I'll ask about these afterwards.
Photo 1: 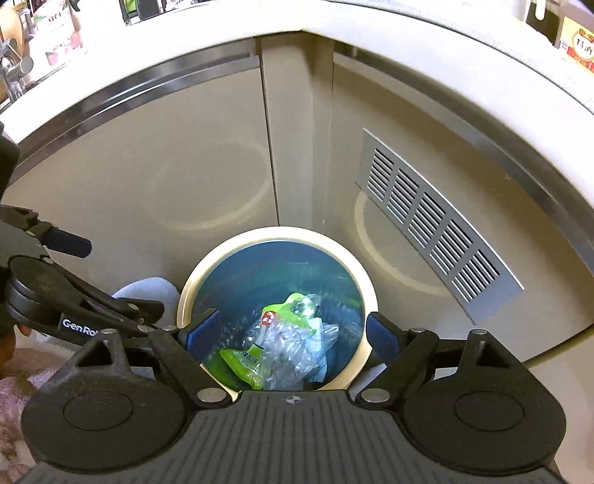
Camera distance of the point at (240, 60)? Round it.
26 cm
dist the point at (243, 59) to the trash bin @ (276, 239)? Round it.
28 cm
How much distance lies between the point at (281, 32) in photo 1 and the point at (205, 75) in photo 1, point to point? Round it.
10 cm
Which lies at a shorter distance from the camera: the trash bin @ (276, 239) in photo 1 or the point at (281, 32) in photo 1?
The point at (281, 32) in photo 1
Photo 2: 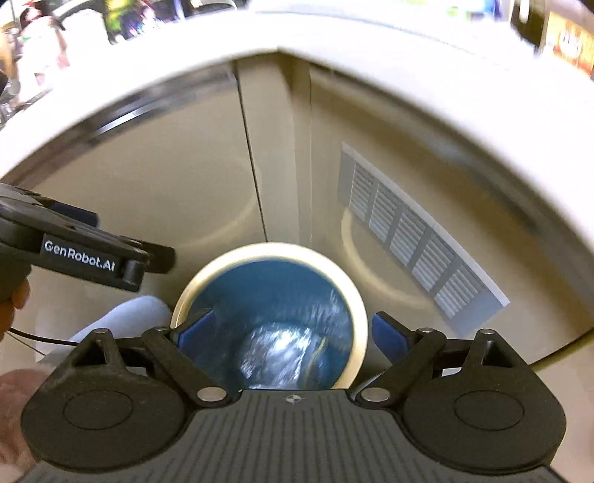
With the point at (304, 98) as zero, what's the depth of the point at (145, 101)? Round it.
-7 cm
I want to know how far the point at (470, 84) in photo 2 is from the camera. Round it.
11 cm
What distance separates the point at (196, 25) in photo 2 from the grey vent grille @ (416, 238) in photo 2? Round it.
40 cm
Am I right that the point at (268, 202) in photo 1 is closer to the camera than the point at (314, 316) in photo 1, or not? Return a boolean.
True
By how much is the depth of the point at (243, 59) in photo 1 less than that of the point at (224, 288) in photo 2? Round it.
22 cm
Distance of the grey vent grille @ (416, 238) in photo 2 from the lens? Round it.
25 cm
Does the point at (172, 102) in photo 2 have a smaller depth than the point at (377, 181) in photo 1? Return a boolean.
True
